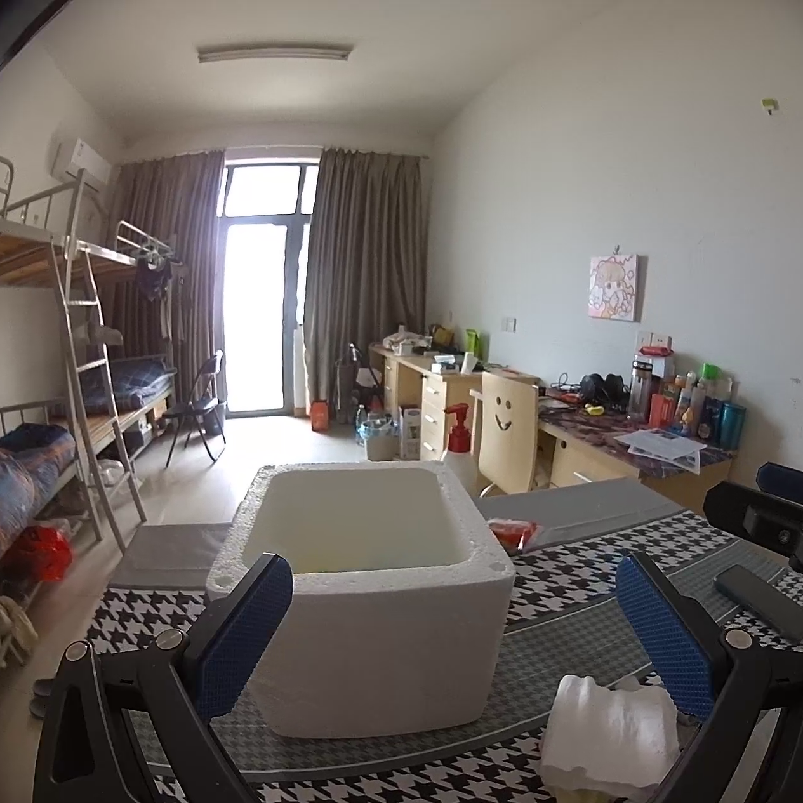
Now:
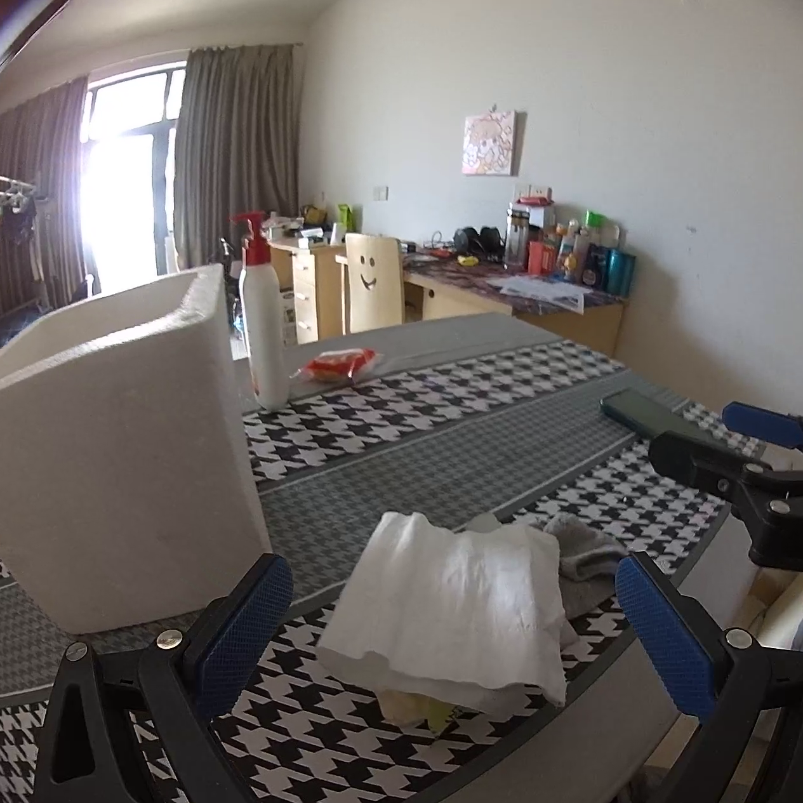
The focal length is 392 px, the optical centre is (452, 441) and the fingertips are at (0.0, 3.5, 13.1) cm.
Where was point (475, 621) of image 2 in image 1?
[631, 750]
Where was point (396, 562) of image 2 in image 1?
[581, 712]
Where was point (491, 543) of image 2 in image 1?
[636, 699]
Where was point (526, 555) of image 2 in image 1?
[660, 709]
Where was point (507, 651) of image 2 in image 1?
[650, 767]
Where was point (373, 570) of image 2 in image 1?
[566, 716]
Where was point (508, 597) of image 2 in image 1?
[649, 735]
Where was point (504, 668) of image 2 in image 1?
[648, 776]
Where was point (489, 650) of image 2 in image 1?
[639, 766]
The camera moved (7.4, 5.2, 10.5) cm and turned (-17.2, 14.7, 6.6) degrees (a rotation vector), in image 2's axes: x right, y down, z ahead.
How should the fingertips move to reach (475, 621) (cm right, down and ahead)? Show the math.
In image 1: (631, 750)
Lens distortion: too large to triangulate
Depth by eye ≈ 16.0 cm
Right of the camera ≈ 1.0 cm
Down from the camera ≈ 8.0 cm
Offset = (right, down, depth) - fingertips = (1.0, 8.0, 16.0) - (0.0, 3.5, 13.1) = (1.0, 4.5, 2.9) cm
If I closed now, would that point be between the fingertips? no
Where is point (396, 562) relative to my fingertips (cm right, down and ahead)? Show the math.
In image 1: (581, 712)
Lens distortion: too large to triangulate
Depth by eye ≈ 18.9 cm
Right of the camera ≈ -2.8 cm
Down from the camera ≈ 6.1 cm
Offset = (right, down, depth) - fingertips = (-2.8, 6.1, 18.9) - (0.0, 3.5, 13.1) = (-2.8, 2.6, 5.8) cm
If I closed now, would that point be between the fingertips? no
